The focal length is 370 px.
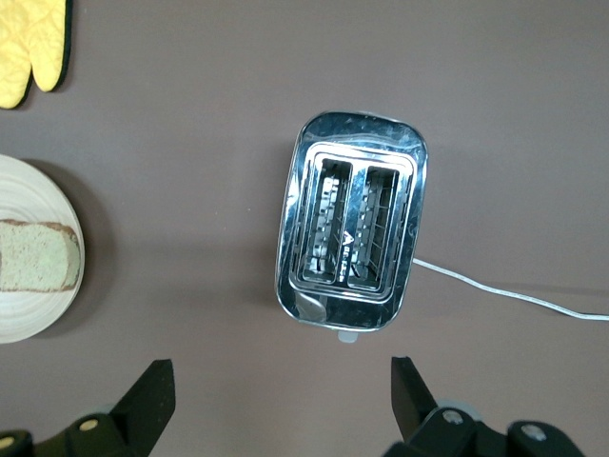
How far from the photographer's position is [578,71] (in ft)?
1.84

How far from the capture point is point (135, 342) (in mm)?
619

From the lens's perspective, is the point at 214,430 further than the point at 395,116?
Yes

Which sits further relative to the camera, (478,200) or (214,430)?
(214,430)

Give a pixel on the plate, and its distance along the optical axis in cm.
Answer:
(29, 319), 59.1 cm

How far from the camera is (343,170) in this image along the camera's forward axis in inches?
18.35

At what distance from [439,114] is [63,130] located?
0.61 meters

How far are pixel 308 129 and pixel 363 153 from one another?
66 mm

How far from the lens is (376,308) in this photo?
1.383ft

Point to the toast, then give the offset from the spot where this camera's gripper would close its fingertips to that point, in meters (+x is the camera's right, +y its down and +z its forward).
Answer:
(38, 255), offset (-0.406, -0.020, 0.404)

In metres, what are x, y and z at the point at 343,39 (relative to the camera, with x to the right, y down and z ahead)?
(0.057, -0.296, 0.569)

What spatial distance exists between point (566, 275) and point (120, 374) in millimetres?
758

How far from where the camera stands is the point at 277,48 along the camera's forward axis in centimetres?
57.4

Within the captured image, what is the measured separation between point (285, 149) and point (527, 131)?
38.0 centimetres

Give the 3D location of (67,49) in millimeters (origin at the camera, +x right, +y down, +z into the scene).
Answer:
(-381, -288, 580)

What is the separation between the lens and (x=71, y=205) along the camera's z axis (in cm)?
60.6

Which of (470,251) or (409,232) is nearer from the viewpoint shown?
(409,232)

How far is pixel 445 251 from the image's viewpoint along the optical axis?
0.59m

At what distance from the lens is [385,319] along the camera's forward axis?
0.42m
